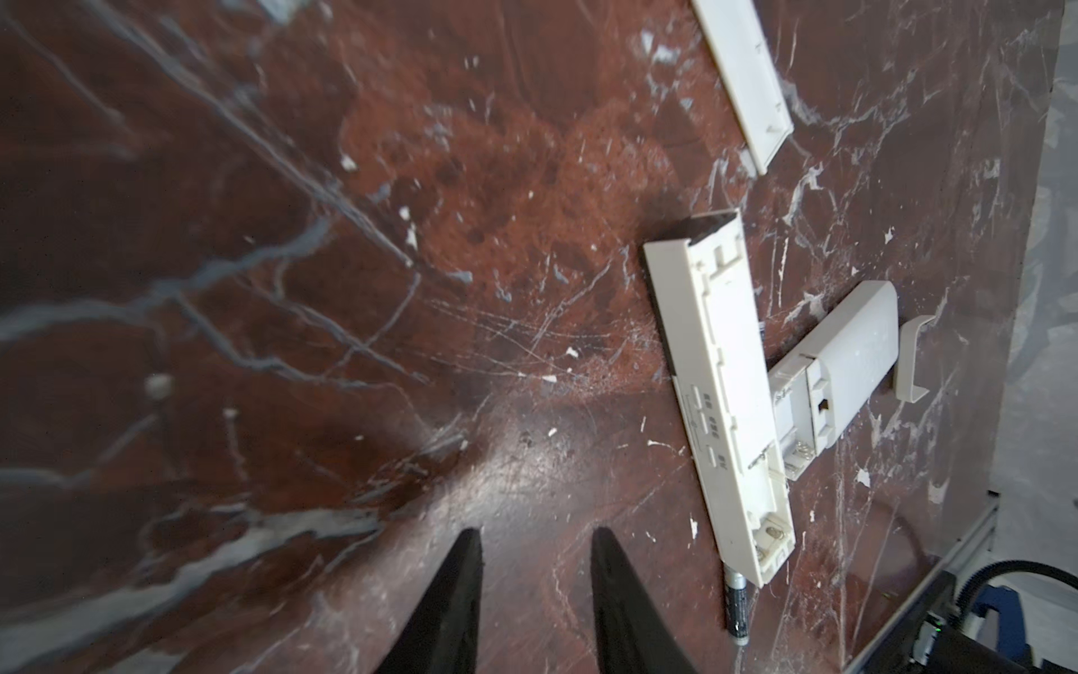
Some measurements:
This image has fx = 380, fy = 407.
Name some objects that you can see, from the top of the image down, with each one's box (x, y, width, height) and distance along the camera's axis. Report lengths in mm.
1. white plastic strip: [693, 0, 100, 175], 145 mm
2. white plastic casing: [643, 211, 153, 375], 124 mm
3. white plastic casing: [769, 281, 129, 199], 185 mm
4. white plastic bracket: [894, 315, 42, 88], 266 mm

